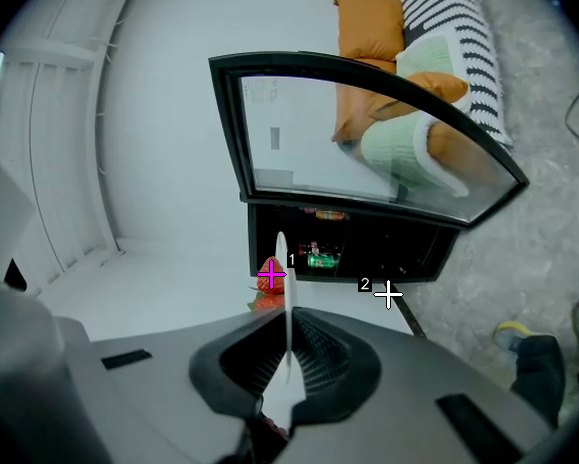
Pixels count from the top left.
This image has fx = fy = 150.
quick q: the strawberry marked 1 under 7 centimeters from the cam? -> nope
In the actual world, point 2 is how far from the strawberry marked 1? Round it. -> 117 centimeters
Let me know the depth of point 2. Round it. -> 96 centimeters
